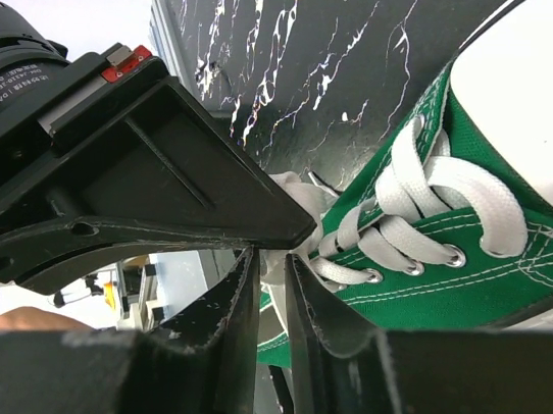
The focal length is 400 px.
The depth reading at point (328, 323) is 8 cm.
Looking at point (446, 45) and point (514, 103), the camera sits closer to point (514, 103).
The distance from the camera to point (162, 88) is 15 cm.
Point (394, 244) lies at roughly 14 cm from the camera.
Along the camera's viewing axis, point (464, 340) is 3 cm out.
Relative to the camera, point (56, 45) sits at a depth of 20 cm.
